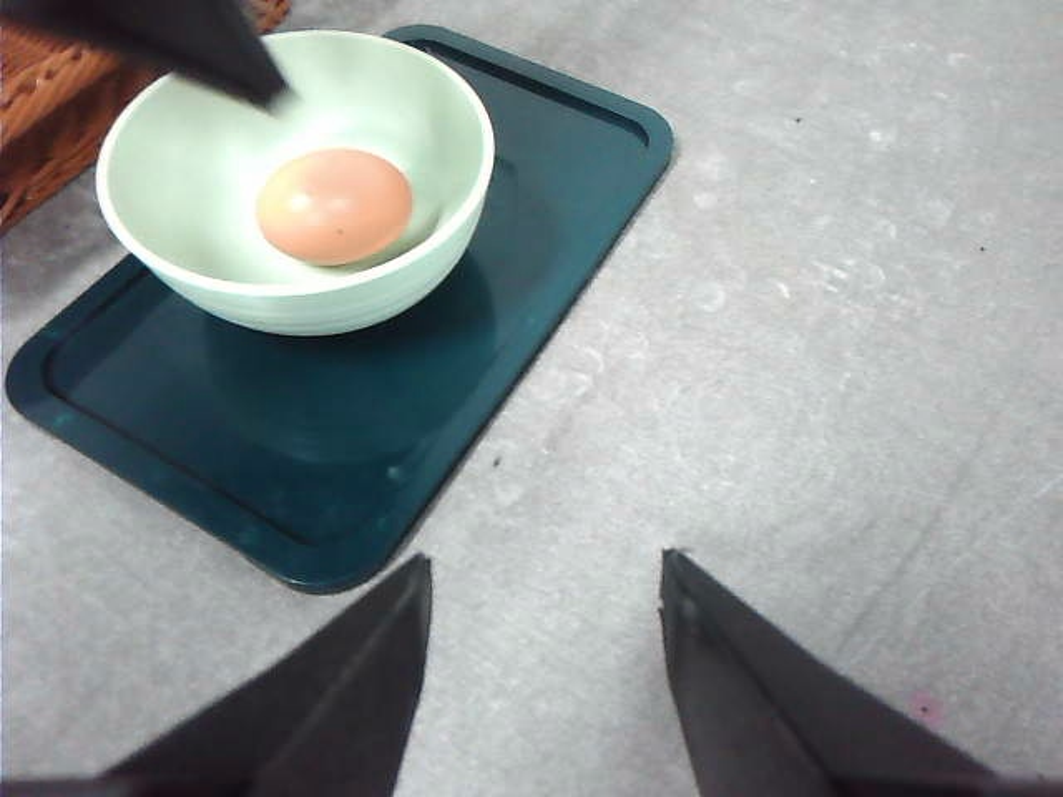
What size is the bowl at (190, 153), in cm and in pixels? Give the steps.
True size ≈ 12.7 cm
Edges: (97, 182), (487, 182)
Size in the image = 487 - 97 = 390 px
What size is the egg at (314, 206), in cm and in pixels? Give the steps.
True size ≈ 5.8 cm
Edges: (256, 206), (411, 206)
Size in the image = 411 - 256 = 155 px
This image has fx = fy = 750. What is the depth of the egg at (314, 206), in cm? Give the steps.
Distance = focal length × true size / size in the image = 750 × 5.8 / 155 = 28.1 cm
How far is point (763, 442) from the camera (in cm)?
28.1
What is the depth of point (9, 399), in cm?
27.0
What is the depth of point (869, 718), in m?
0.08
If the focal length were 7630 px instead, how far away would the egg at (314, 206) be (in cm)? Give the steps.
Distance = focal length × true size / size in the image = 7630 × 5.8 / 155 = 285.5 cm
